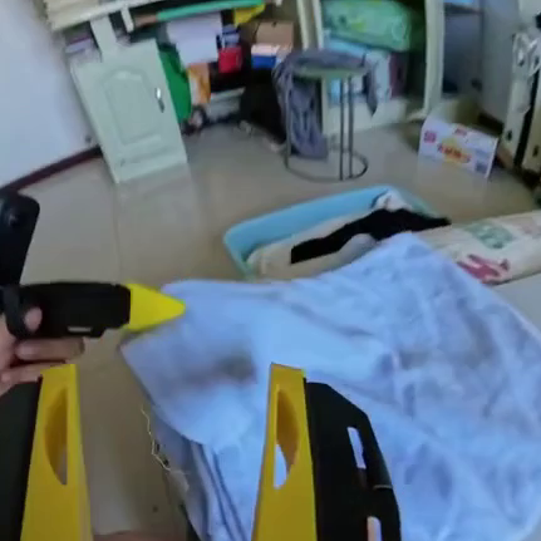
If I'm looking through this camera, how far away is pixel 308,122 in metres?
Around 2.39 meters.
Looking at this photo, what's the depth of pixel 324,158 in metres?
Around 2.48 meters.
Please report the distance between the lens and pixel 166,124. (Unit: metres)
Around 2.42 meters.
Can you tell how far pixel 242,82 is from the camera in metres?
Around 2.79 meters.
What distance is pixel 173,171 from the camera at in metres?
Around 2.55 meters.
What's the distance from my viewpoint to pixel 175,197 in metres?
Around 2.28 meters.
I want to know how far pixel 173,171 is from pixel 175,197. (Unit: metres)
Around 0.37 meters.
I'm wondering how far pixel 308,122 is from pixel 359,157. (Unit: metres)
Around 0.42 meters.
